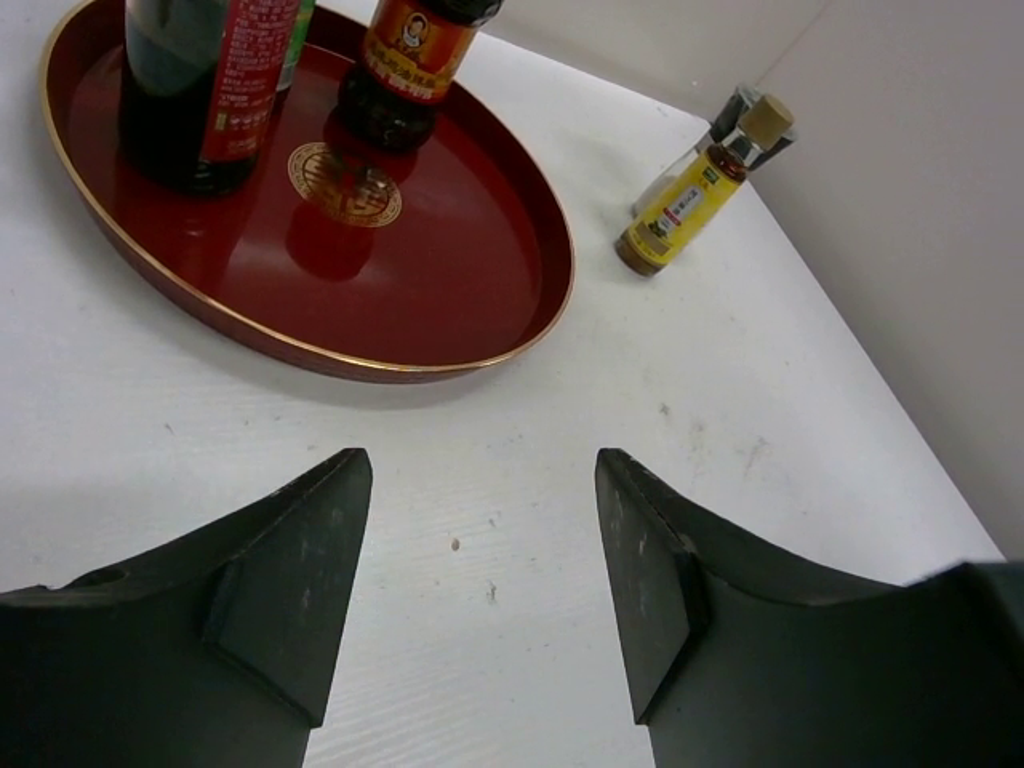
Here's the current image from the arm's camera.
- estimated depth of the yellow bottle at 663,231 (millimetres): 477
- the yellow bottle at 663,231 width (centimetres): 3.6
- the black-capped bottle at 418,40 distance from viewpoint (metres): 0.355
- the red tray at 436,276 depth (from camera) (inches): 14.6
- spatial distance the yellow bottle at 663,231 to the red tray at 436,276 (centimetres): 20.2
